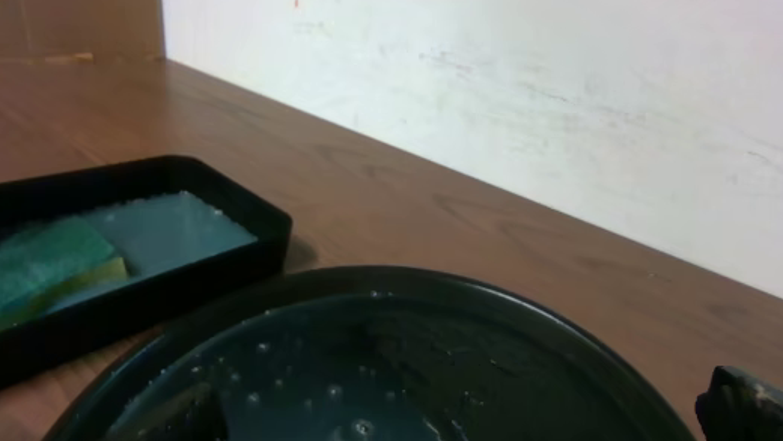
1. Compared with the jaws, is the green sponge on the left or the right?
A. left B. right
A
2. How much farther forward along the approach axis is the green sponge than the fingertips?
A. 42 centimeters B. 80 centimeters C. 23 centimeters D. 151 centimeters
C
